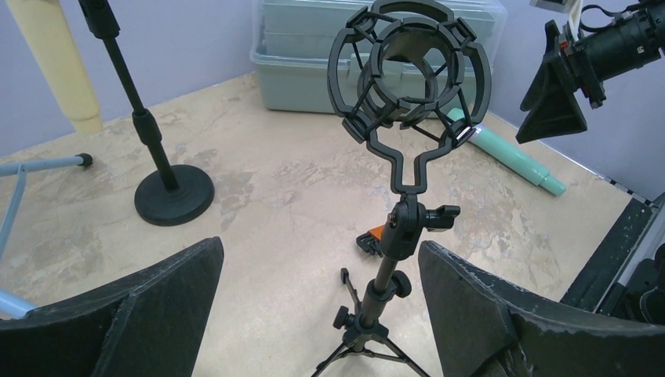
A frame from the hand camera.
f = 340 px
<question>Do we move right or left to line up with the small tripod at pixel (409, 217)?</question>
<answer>Right, no doubt.</answer>
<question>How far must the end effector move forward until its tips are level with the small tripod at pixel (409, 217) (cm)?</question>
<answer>3.1 centimetres.</answer>
